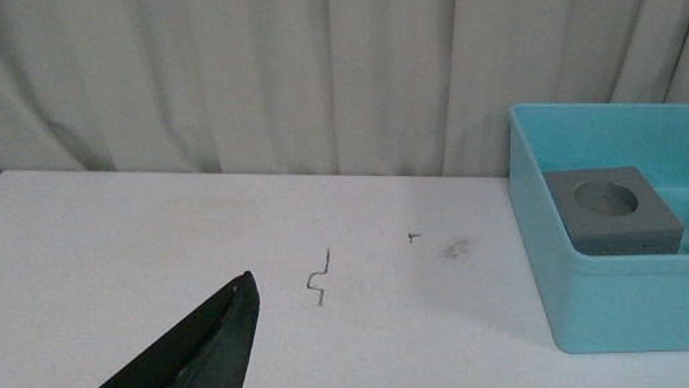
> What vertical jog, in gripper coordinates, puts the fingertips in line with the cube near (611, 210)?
Down by 7.0 inches.
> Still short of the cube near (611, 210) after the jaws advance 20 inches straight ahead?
No.
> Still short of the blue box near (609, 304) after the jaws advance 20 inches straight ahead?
No.
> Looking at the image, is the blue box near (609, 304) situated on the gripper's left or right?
right
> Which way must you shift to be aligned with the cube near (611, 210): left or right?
right
